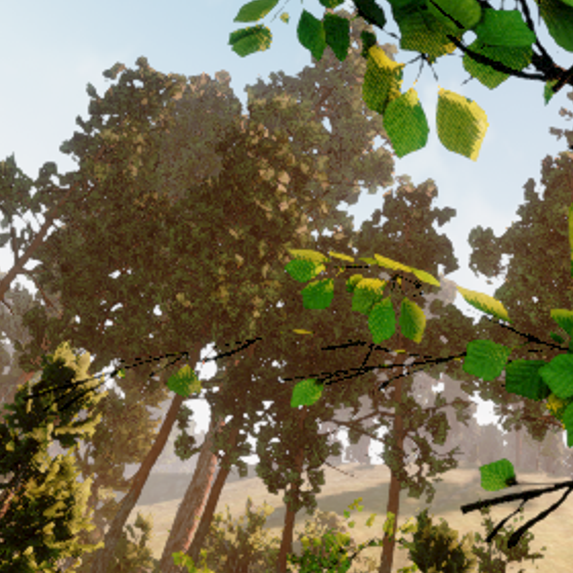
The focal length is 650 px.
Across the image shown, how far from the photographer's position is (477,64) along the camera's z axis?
7.22ft

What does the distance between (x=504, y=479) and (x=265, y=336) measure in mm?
33189

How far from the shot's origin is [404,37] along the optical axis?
2207 millimetres

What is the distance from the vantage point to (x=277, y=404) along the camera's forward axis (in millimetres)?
37708

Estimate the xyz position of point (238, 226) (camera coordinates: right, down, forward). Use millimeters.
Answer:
(-2699, -3546, 36538)

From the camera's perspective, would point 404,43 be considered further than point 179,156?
No

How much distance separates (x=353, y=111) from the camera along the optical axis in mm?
64520

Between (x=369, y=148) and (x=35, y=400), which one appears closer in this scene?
(x=35, y=400)

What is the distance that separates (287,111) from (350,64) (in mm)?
18233

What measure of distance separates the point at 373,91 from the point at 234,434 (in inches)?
1480

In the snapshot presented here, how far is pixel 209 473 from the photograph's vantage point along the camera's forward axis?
5097 cm

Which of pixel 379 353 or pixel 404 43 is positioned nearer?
pixel 404 43

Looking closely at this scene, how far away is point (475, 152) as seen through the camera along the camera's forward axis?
2.44 metres

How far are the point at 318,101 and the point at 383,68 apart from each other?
68027 mm

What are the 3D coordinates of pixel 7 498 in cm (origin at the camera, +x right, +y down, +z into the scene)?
(-604, 436, 1524)

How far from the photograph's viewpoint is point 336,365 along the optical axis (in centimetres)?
3363

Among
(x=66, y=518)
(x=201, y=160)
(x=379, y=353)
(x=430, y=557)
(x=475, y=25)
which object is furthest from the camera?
(x=201, y=160)

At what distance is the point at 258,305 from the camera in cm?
3434

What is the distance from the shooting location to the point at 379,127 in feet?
205

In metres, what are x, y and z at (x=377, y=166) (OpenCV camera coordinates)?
(8.60, -11.56, 61.38)

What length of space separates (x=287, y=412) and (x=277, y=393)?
177 centimetres

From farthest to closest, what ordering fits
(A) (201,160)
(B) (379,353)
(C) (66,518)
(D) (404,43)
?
(A) (201,160)
(B) (379,353)
(C) (66,518)
(D) (404,43)

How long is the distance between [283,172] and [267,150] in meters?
2.42
